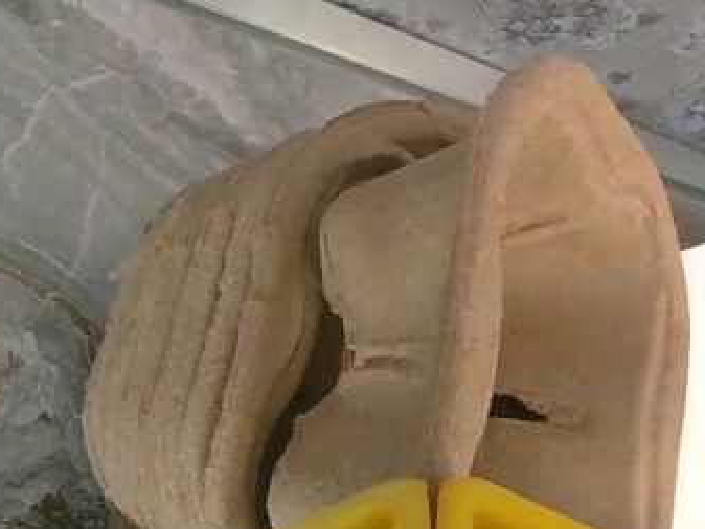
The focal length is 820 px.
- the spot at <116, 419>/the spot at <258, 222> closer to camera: The spot at <258, 222>
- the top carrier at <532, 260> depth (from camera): 0.16 meters
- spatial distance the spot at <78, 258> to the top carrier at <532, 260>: 0.16 meters
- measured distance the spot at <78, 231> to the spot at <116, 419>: 0.10 meters
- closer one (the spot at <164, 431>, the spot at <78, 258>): The spot at <164, 431>
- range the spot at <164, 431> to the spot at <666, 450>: 0.10 meters
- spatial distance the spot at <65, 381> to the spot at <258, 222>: 0.14 meters
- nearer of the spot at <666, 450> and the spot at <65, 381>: The spot at <666, 450>
